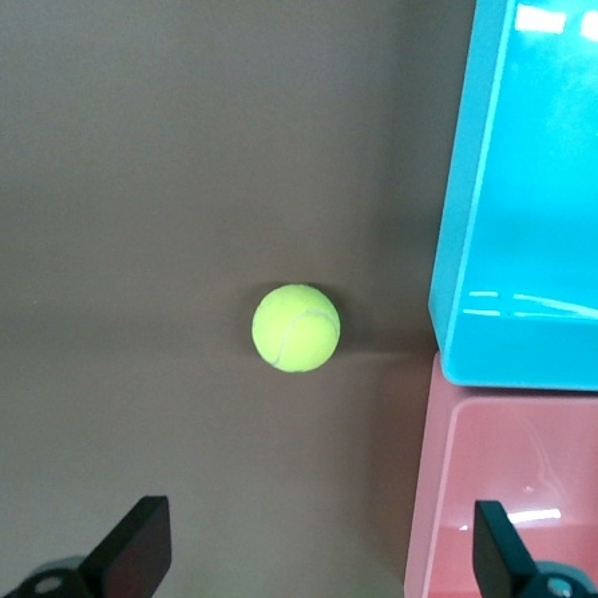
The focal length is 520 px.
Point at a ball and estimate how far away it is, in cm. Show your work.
Pixel: (296, 320)
Opposite edges: (252, 327), (339, 327)
Size in pixels = 339 - 252 = 87 px
True size: about 6.5 cm
Distance = focal length * true size / size in pixels = 520 * 6.5 / 87 = 38.9 cm
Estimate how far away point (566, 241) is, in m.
0.419
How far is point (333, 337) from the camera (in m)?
0.387
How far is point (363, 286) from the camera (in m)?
0.419
